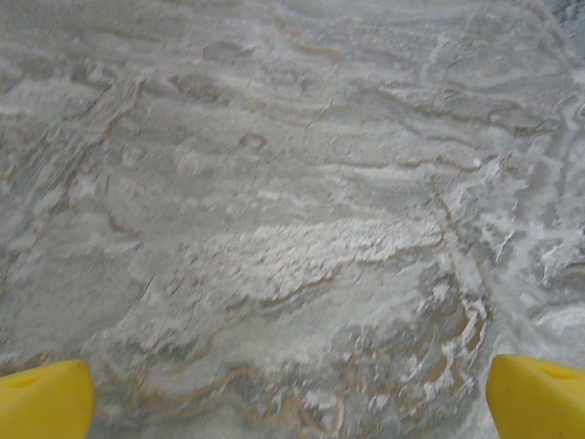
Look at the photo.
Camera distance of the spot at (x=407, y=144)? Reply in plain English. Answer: Its depth is about 225 mm.
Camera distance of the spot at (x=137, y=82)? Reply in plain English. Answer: Its depth is about 232 mm.
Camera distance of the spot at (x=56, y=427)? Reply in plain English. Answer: Its depth is about 79 mm.
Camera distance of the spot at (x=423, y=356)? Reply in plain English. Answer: Its depth is about 161 mm.
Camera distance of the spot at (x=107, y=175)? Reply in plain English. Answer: Its depth is about 195 mm.
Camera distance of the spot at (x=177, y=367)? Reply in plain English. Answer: Its depth is about 150 mm.
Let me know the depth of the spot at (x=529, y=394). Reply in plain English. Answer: Estimated at 79 mm.
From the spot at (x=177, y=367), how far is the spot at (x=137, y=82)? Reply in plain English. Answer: That's roughly 166 mm.
